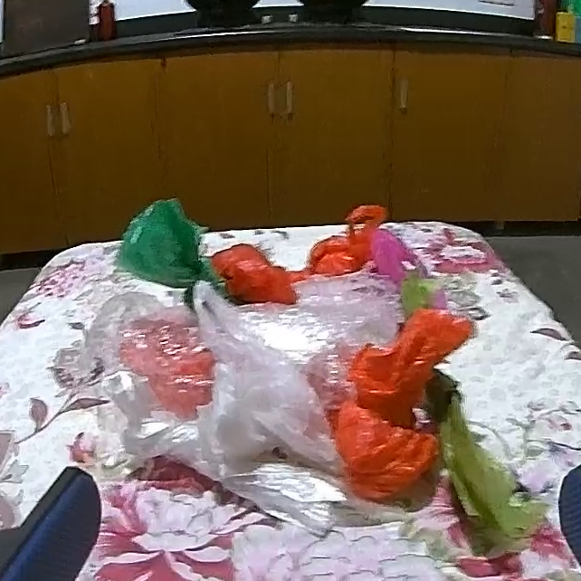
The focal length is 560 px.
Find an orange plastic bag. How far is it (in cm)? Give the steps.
Pixel: (393, 376)
Edges: (371, 410), (436, 309)
Span in the image = √((436 − 371)² + (410 − 309)²) = 120 px
Actual span ≈ 7.2 cm
Depth = focal length × actual span ÷ span in the image = 560 × 7.2 ÷ 120 = 33.6 cm
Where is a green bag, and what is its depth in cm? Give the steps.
Pixel: (162, 241)
Edges: (165, 284), (185, 214)
Span in the image = √((185 − 165)² + (284 − 214)²) = 73 px
Actual span ≈ 5.2 cm
Depth = focal length × actual span ÷ span in the image = 560 × 5.2 ÷ 73 = 39.9 cm
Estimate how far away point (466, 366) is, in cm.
44.5
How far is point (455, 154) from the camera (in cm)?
187.6
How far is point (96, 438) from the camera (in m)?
0.366
